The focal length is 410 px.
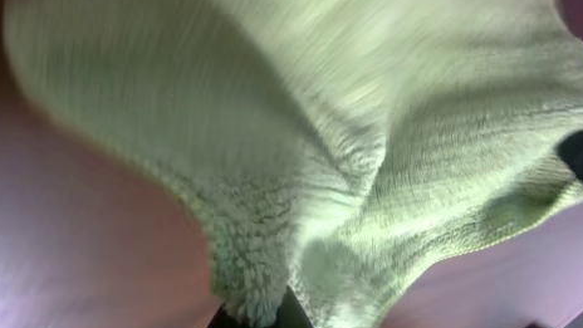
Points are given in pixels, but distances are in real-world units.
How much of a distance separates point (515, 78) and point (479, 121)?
3.8cm

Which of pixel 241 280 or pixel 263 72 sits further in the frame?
pixel 263 72

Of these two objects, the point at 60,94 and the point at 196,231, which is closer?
the point at 60,94

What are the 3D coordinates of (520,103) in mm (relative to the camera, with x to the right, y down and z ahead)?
(123, -33, 230)

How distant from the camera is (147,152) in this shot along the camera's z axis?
0.141m

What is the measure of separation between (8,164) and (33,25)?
0.139 ft

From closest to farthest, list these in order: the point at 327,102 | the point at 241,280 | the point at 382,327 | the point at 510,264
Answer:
the point at 241,280 < the point at 327,102 < the point at 382,327 < the point at 510,264

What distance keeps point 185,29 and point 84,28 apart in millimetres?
32

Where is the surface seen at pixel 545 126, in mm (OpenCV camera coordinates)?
(134, -20, 227)

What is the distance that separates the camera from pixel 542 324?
0.587 meters

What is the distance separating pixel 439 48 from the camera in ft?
0.739

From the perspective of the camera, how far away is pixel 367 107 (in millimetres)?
200

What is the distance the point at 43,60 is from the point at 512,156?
0.224 m

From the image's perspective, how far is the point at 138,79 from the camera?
132mm

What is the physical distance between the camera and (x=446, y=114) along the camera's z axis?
22.3cm

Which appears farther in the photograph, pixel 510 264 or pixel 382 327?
pixel 510 264

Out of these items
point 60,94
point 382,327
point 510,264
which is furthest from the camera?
point 510,264

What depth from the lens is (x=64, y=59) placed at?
0.118 m

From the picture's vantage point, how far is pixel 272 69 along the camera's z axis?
0.160 meters

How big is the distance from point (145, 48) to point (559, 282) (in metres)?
0.647

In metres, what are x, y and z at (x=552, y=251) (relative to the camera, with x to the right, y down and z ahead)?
(0.316, 0.107, 0.523)

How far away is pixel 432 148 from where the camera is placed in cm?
21.9
